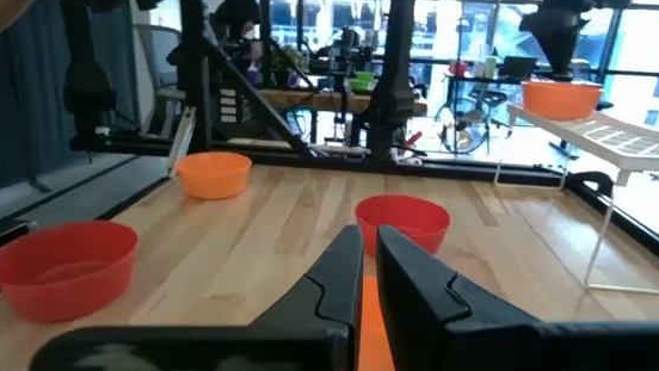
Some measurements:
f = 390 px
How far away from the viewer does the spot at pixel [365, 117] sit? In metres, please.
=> About 0.754 metres.
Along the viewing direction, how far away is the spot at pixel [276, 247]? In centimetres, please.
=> About 47.9 centimetres.
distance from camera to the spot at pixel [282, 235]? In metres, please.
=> About 0.509 metres.
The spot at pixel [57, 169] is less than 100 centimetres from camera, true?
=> No.
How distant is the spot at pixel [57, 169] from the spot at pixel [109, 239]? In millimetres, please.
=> About 3082 millimetres.
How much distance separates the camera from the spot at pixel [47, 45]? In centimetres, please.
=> About 270.1 centimetres.
